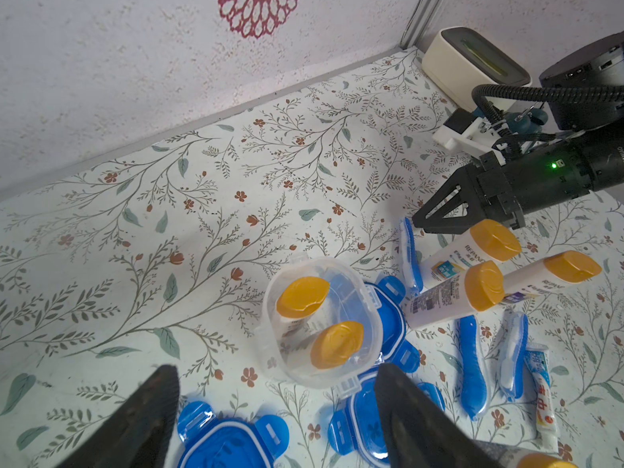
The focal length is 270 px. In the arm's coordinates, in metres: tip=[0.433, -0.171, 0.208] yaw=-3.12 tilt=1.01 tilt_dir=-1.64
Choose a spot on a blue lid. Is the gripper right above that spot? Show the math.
Blue lid: pixel (229, 442)
Where the gripper would land: (256, 389)
Error right in the image ≈ -0.023 m
Error up in the image ≈ -0.040 m
Image right, in the arm's axes = (cos(yaw), sin(yaw)) = (cos(-3.12), sin(-3.12)) = (-1.000, -0.022)
Image up, in the arm's axes = (-sin(yaw), cos(yaw)) = (0.022, -1.000)
Move = error right * image right + error up * image up = -0.023 * (-1.000, -0.022) + (-0.040) * (0.022, -1.000) = (0.022, 0.041) m
Target = tip + move = (0.433, -0.171) + (0.022, 0.041) = (0.455, -0.130) m
Distance to move = sqrt(0.022^2 + 0.041^2) = 0.047 m
Lined up (within 0.02 m)? 0.047 >= 0.02, so no
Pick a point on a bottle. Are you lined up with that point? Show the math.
Bottle: pixel (563, 270)
Where the gripper would land: (256, 389)
Error right in the image ≈ 0.295 m
Error up in the image ≈ 0.093 m
Image right, in the arm's axes = (cos(yaw), sin(yaw)) = (cos(-3.12), sin(-3.12)) = (-1.000, -0.022)
Image up, in the arm's axes = (-sin(yaw), cos(yaw)) = (0.022, -1.000)
Move = error right * image right + error up * image up = 0.295 * (-1.000, -0.022) + 0.093 * (0.022, -1.000) = (-0.293, -0.099) m
Target = tip + move = (0.433, -0.171) + (-0.293, -0.099) = (0.140, -0.270) m
Distance to move = sqrt((-0.293)^2 + (-0.099)^2) = 0.309 m
Lined up (within 0.02 m)? 0.309 >= 0.02, so no
